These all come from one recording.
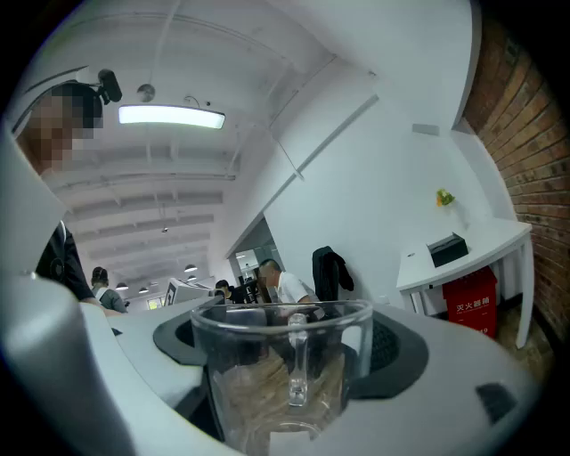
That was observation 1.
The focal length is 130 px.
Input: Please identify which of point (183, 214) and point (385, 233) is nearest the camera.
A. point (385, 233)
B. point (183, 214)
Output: A
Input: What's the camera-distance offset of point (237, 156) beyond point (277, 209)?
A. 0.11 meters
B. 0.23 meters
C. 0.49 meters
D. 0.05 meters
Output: C
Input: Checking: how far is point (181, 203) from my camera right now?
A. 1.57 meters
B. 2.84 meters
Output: B
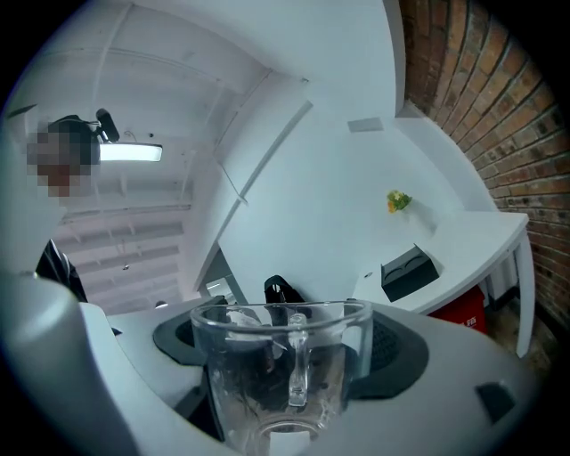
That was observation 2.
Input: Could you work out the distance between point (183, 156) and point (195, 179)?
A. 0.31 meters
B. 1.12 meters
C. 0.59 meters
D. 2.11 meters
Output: C
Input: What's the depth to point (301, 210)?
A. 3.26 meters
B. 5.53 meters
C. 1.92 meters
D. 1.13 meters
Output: D
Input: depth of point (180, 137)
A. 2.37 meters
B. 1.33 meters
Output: B
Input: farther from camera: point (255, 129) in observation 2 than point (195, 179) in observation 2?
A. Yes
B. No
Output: B
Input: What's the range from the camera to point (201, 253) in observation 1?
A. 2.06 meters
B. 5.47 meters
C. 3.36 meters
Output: B
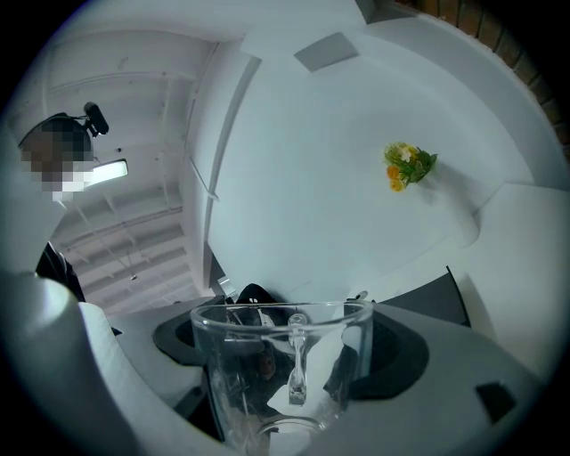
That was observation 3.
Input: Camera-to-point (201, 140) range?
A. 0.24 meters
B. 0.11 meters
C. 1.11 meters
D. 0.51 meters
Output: C
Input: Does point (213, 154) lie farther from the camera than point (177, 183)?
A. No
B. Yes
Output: A
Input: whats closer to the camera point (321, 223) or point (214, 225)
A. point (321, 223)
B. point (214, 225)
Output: A
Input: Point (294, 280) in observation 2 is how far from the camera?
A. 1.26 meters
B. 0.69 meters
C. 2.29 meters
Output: A
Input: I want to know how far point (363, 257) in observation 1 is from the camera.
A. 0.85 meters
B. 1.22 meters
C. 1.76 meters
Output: B
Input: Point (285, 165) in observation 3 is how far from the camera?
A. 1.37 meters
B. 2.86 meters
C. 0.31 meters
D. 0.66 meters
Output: D
